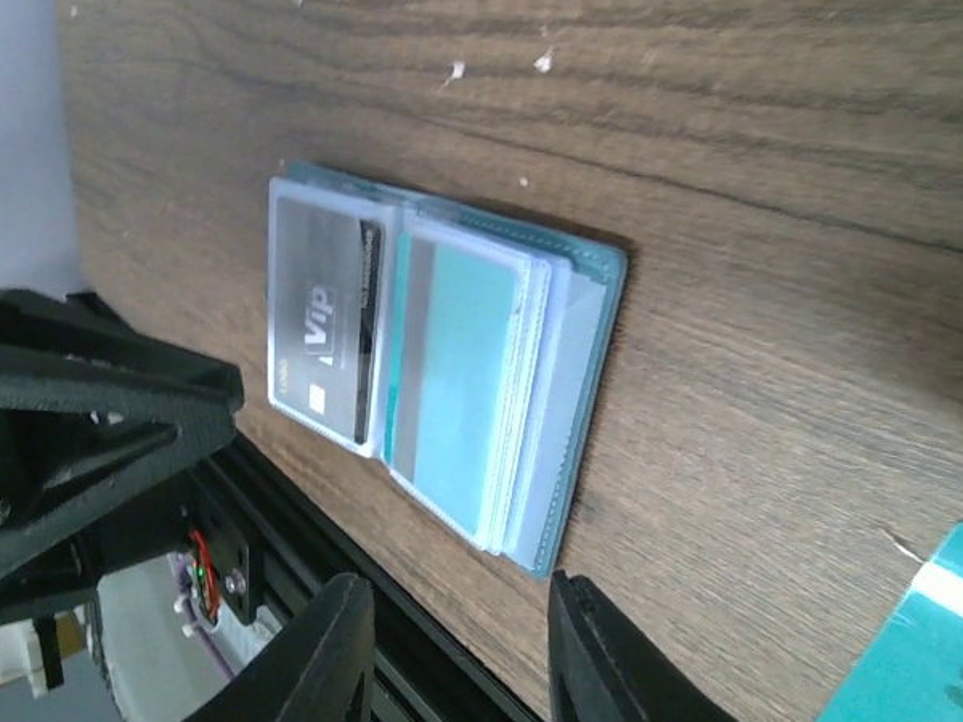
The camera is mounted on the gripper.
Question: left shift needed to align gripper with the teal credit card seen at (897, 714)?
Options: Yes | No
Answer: No

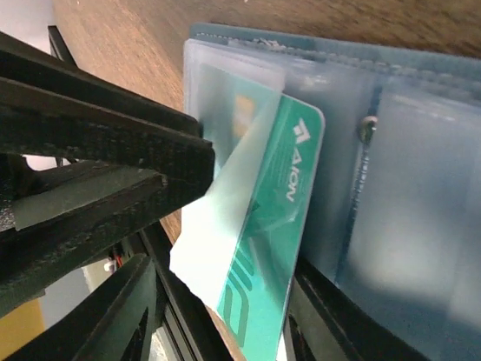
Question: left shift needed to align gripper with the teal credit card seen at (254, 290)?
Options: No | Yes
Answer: No

